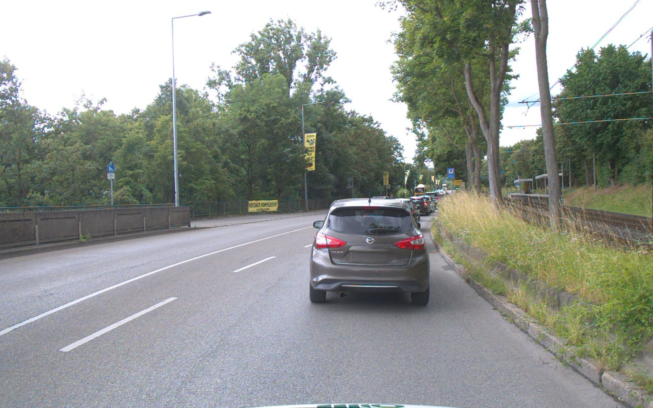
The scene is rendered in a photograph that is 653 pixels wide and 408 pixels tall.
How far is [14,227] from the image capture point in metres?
14.4

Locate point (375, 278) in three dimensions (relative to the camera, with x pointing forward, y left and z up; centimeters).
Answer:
(752, -60, -102)

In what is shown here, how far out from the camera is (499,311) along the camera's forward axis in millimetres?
7689

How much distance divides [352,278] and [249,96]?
182 ft

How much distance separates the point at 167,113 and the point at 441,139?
25.2m

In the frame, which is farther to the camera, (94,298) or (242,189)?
(242,189)

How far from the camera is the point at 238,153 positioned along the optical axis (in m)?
51.1

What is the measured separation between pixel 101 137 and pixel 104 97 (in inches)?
106

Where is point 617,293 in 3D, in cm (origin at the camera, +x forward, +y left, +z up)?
(536, -279, -87)

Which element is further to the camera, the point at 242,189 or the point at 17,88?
the point at 242,189

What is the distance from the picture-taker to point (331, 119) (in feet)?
237

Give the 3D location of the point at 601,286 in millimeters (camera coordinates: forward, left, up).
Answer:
(5756, -2826, -862)

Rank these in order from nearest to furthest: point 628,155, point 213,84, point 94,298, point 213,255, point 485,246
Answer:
point 94,298 → point 485,246 → point 213,255 → point 628,155 → point 213,84

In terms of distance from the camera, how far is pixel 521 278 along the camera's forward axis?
28.2 ft

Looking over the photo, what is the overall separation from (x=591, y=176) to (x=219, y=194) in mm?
42387

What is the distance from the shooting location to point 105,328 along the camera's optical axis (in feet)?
21.1

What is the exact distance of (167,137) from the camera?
38.4 meters

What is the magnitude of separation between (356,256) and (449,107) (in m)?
29.0

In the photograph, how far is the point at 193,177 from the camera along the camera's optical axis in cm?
3900

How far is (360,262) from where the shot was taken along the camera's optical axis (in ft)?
25.0

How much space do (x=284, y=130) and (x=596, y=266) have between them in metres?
45.8

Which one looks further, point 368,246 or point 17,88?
point 17,88

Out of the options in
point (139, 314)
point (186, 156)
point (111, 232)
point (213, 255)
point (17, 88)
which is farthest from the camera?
point (186, 156)
